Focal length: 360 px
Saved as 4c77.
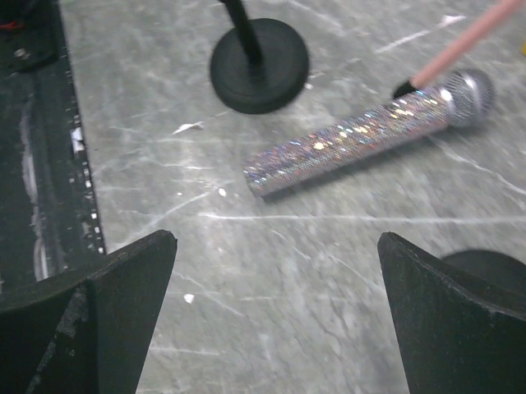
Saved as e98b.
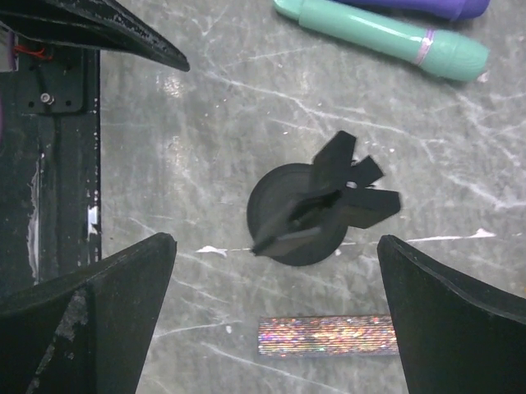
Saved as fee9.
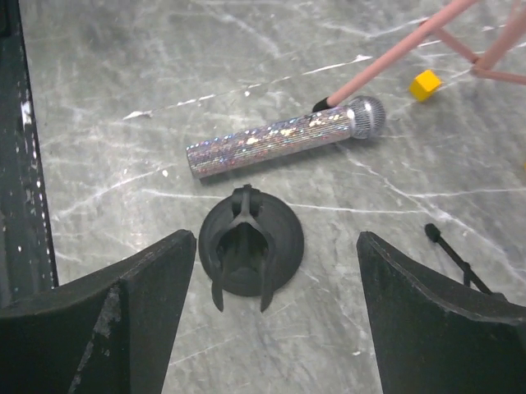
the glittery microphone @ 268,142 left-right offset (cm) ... 1.5 left
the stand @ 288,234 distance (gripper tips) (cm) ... 24.4
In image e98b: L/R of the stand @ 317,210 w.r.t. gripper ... right
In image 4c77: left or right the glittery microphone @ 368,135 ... right
